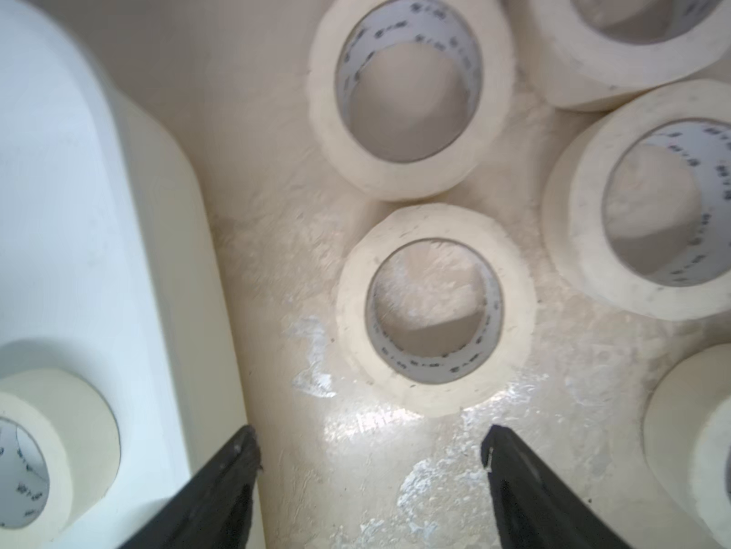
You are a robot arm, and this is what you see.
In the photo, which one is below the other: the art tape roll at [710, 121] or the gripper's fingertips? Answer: In the photo, the gripper's fingertips are below the art tape roll at [710, 121].
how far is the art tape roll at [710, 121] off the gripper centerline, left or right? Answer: The lateral shift required before the jaws line up with the art tape roll at [710, 121] is 171 mm right.
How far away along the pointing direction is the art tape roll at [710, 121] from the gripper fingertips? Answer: The forward offset of the art tape roll at [710, 121] from the gripper's fingertips along the approach axis is 112 mm.
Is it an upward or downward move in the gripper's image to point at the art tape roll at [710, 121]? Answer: Per the wrist feed, pointing the jaws at the art tape roll at [710, 121] needs a move up.
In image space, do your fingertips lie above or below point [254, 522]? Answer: In the 2D image, the fingertips are above point [254, 522].
